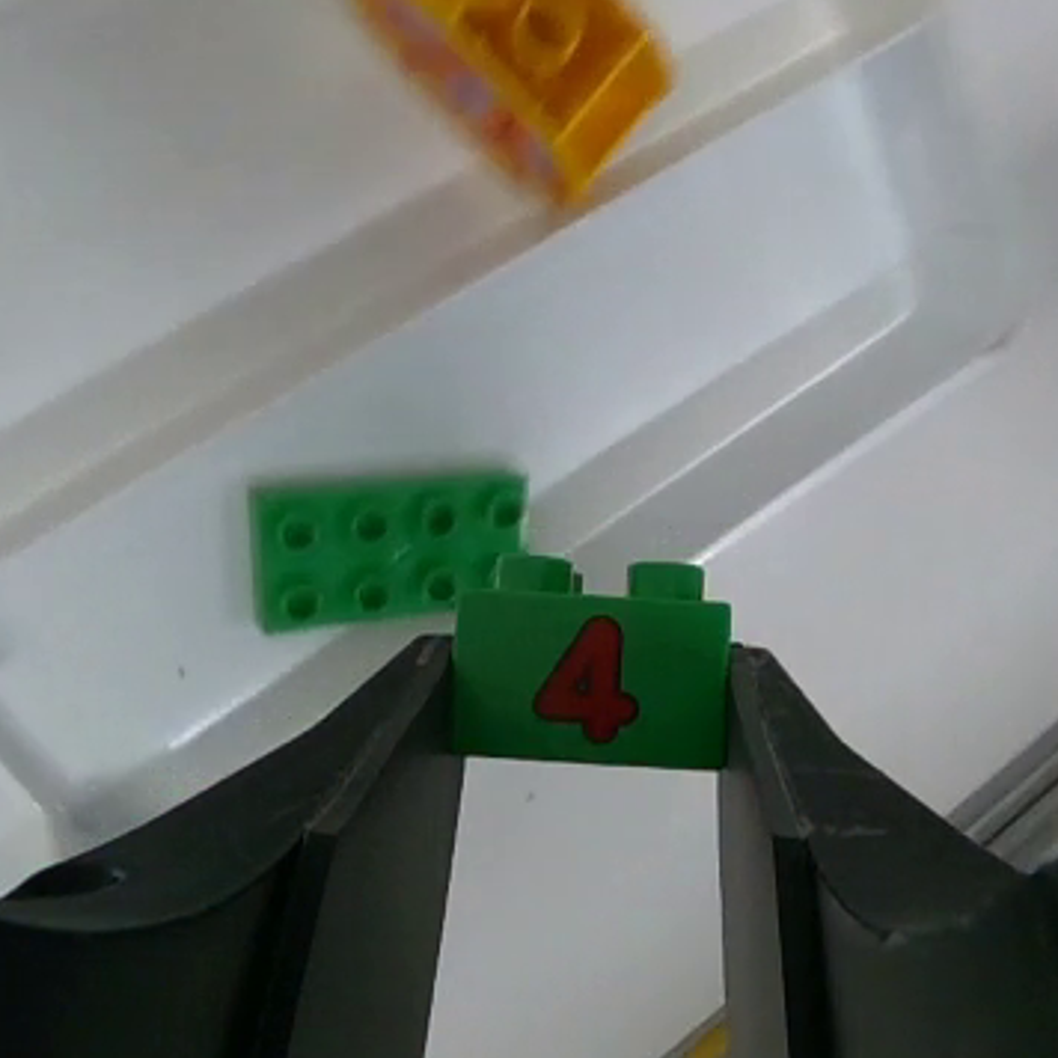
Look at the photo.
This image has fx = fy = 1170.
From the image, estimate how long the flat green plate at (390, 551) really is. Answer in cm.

6.3 cm.

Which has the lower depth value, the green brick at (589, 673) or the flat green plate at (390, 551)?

The green brick.

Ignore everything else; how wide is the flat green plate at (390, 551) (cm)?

3.4 cm.

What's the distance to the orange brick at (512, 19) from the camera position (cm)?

22.3 cm.

